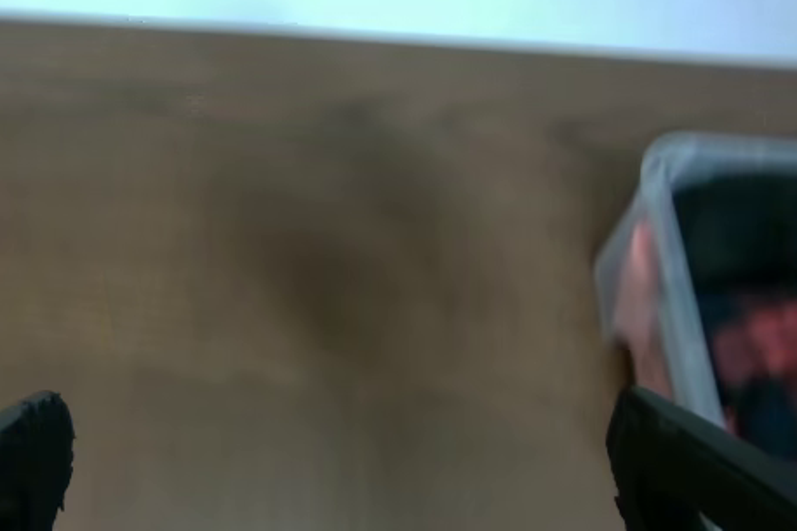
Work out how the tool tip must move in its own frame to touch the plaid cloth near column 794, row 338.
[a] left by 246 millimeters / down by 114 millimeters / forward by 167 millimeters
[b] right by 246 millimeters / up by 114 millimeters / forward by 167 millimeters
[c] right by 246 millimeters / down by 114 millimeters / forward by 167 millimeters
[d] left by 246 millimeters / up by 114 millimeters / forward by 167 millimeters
[c] right by 246 millimeters / down by 114 millimeters / forward by 167 millimeters
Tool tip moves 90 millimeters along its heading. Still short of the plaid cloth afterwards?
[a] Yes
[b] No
[a] Yes
